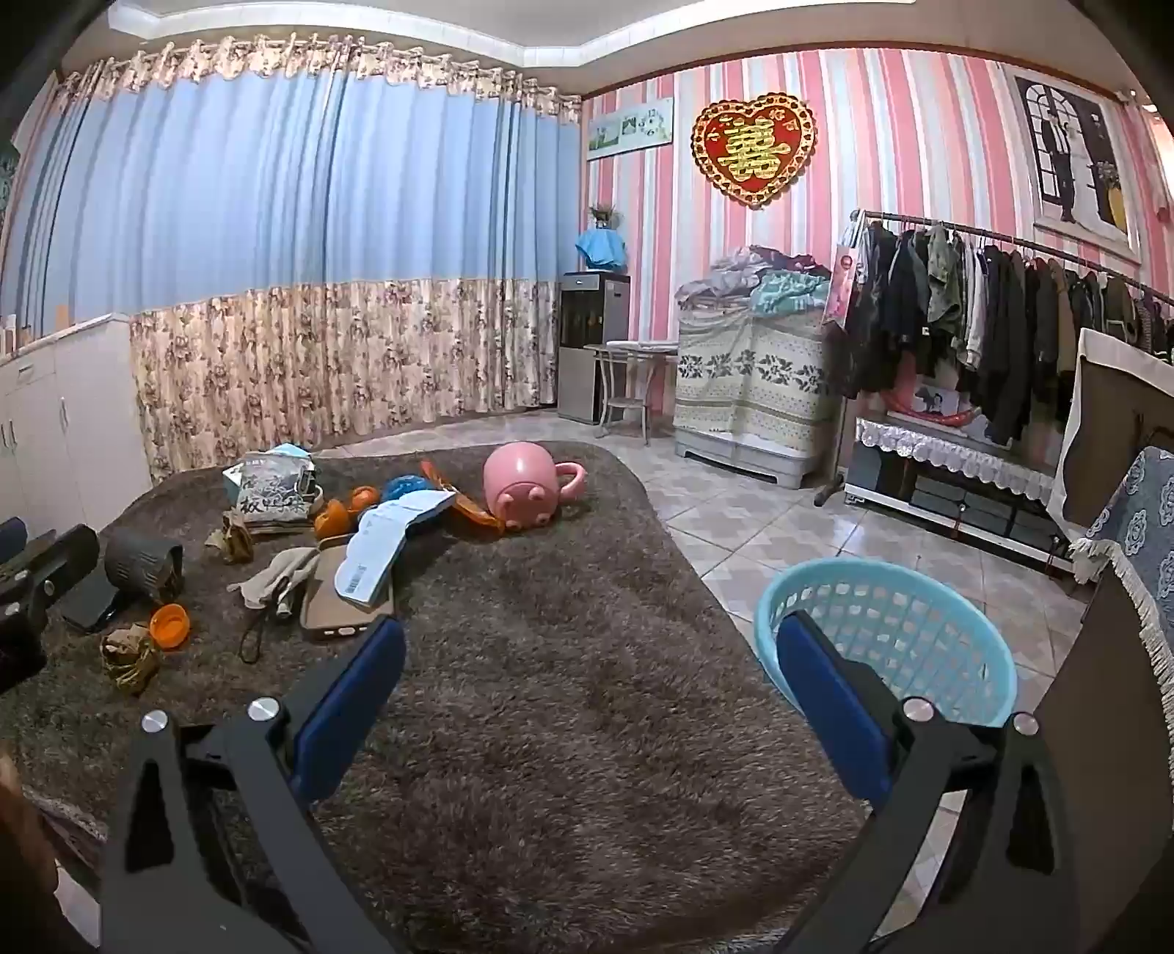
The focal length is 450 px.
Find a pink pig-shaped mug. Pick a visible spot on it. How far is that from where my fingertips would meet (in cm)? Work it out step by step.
Where the fingertips would meet: pixel (593, 606), depth ≈ 12.9 cm
Pink pig-shaped mug: pixel (523, 494), depth ≈ 42.6 cm
Forward = object depth - fingertip depth = 42.6 - 12.9 = 29.7 cm
Right of the fingertips ≈ -6.4 cm
Down from the fingertips ≈ -2.4 cm
Distance = √(forward² + right² + down²) = √(29.7² + (-6.4)² + (-2.4)²) = 30.5 cm
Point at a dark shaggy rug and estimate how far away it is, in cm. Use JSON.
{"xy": [585, 766], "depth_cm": 20.1}
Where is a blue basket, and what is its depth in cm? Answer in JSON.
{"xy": [890, 617], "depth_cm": 38.2}
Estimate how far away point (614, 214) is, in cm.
281.7
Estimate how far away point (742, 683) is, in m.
0.252
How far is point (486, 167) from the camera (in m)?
2.375
